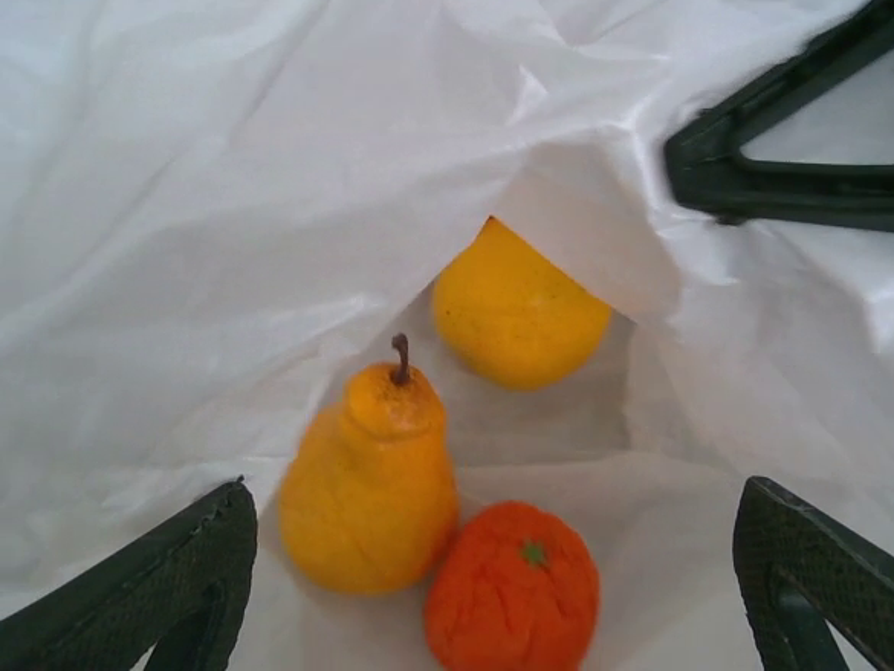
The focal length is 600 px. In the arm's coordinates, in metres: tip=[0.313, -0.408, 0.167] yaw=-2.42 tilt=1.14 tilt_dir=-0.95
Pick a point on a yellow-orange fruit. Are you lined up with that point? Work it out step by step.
Yellow-orange fruit: pixel (512, 317)
Spot straight below the gripper: (403, 653)
Error right in the image ~ 0.028 m
Error up in the image ~ 0.110 m
Image right, in the arm's axes = (cos(yaw), sin(yaw)) = (cos(-2.42), sin(-2.42)) = (-0.751, -0.661)
Image up, in the arm's axes = (-sin(yaw), cos(yaw)) = (0.661, -0.751)
Move = error right * image right + error up * image up = 0.028 * (-0.751, -0.661) + 0.110 * (0.661, -0.751) = (0.052, -0.101) m
Target = tip + move = (0.313, -0.408) + (0.052, -0.101) = (0.365, -0.509) m
Length of the move = sqrt(0.052**2 + (-0.101)**2) = 0.114 m
Lined up (within 0.02 m)? 0.114 >= 0.02, so no
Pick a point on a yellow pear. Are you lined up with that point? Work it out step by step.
Yellow pear: pixel (367, 488)
Spot straight below the gripper: (403, 653)
Error right in the image ~ -0.021 m
Error up in the image ~ 0.043 m
Image right, in the arm's axes = (cos(yaw), sin(yaw)) = (cos(-2.42), sin(-2.42)) = (-0.751, -0.661)
Image up, in the arm's axes = (-sin(yaw), cos(yaw)) = (0.661, -0.751)
Move = error right * image right + error up * image up = -0.021 * (-0.751, -0.661) + 0.043 * (0.661, -0.751) = (0.044, -0.018) m
Target = tip + move = (0.313, -0.408) + (0.044, -0.018) = (0.357, -0.426) m
Length of the move = sqrt(0.044**2 + (-0.018)**2) = 0.048 m
Lined up (within 0.02 m)? 0.048 >= 0.02, so no
